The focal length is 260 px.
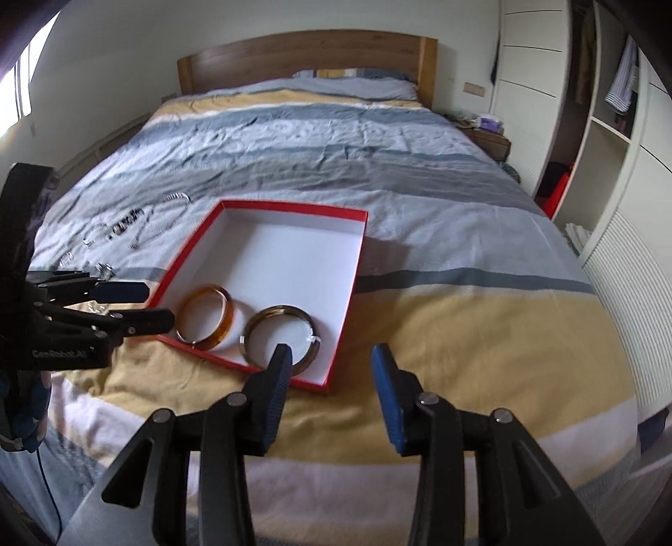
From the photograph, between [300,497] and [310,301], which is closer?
[300,497]

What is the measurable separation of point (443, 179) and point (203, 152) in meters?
0.637

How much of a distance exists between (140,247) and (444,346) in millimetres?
451

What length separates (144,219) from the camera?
39.1 cm

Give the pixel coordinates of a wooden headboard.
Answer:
[303,55]

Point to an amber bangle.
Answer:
(227, 324)

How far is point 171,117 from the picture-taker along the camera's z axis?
1.047m

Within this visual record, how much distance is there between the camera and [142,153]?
2.424 feet

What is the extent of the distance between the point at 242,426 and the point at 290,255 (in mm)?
254

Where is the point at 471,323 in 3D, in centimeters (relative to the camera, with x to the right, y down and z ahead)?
(14.1, 4.1, 23.2)

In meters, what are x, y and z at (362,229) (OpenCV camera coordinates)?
(0.037, -0.066, 0.314)

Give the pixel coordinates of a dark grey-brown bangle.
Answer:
[252,332]

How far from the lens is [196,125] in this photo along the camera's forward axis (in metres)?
0.927

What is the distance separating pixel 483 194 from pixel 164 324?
533 millimetres

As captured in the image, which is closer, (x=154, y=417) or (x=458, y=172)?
(x=154, y=417)

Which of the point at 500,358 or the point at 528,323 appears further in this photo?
the point at 528,323

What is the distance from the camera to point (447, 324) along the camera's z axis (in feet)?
0.767

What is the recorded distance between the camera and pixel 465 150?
600 mm

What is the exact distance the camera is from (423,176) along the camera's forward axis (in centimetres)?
46.2

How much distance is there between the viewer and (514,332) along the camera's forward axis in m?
0.221
